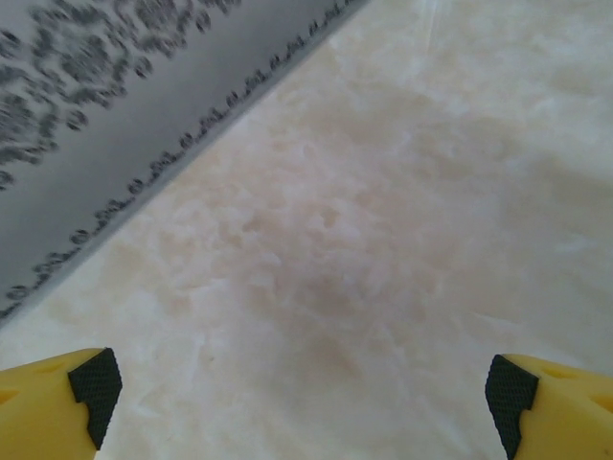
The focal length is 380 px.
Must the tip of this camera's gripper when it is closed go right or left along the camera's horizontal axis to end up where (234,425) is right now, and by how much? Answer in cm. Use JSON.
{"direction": "left", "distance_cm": 3.4}

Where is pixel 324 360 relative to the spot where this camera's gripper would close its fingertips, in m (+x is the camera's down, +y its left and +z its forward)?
(0.032, -0.012, 0.102)

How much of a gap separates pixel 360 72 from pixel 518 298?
0.197 meters

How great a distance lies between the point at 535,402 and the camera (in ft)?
0.253

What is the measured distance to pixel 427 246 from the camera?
8.53 inches

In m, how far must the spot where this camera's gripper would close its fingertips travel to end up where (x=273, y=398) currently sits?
0.110

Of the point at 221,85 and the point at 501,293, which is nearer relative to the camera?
the point at 501,293

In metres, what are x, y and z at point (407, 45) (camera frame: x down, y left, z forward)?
(-0.150, -0.086, 0.298)

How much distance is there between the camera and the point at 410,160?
24.6 cm

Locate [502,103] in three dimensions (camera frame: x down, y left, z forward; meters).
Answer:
(-0.089, -0.139, 0.257)

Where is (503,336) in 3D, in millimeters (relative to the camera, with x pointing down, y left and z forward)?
(52, -103, 189)

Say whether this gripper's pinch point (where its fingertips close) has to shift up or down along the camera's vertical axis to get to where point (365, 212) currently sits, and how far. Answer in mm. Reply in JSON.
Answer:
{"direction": "up", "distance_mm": 47}

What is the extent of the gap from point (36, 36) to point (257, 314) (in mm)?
199

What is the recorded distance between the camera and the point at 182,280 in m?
0.229

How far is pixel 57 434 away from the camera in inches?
2.89

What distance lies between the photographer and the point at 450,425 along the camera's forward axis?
0.174 metres

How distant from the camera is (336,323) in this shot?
0.204 m

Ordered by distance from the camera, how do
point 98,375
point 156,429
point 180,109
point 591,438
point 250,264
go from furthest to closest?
1. point 180,109
2. point 250,264
3. point 156,429
4. point 98,375
5. point 591,438

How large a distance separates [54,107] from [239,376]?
0.658ft

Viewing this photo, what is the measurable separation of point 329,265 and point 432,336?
2.65 inches

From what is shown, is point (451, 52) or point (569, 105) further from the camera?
point (451, 52)

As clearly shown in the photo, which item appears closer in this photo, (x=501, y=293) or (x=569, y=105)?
(x=501, y=293)

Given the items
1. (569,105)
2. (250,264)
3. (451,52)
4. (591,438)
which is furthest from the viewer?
(451,52)

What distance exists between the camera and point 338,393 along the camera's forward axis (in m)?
0.187

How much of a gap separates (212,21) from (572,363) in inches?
12.62

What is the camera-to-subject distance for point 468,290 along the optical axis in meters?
0.202

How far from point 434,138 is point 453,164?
24mm
